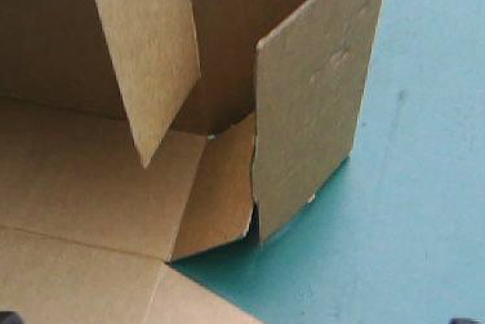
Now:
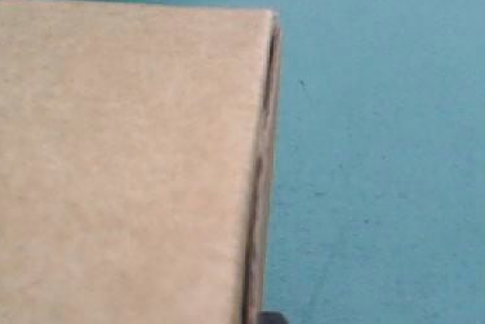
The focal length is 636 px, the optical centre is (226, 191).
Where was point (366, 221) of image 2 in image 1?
[407, 32]
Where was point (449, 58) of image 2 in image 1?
out of view
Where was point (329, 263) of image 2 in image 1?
[380, 53]
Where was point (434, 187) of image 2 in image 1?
[454, 18]
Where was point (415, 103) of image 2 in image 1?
out of view
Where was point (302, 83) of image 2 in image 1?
out of view
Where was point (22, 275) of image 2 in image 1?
out of view
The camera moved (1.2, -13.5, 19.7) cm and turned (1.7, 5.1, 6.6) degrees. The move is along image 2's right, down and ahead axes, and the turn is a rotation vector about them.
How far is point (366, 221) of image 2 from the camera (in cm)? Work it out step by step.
In image 1: (407, 32)
Lens distortion: small
With the camera's turn undone = (407, 32) rotated by (-1.7, -5.1, -6.6) degrees = (328, 39)
Parallax in y = 39 − 221 = -182 px
Pixels from centre = 39 − 191 = -152 px
Depth = (focal length × move down − pixels from centre × move ahead) / parallax = (636 × (-13.5) − (-152) × 19.7) / (-182) = (-8586 − (-2994.4)) / (-182) = -5591.6 / (-182) = 30.7 cm
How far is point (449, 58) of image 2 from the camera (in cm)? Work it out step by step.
In image 1: out of view, so can't triangulate
Estimated depth ≈ 35.7 cm
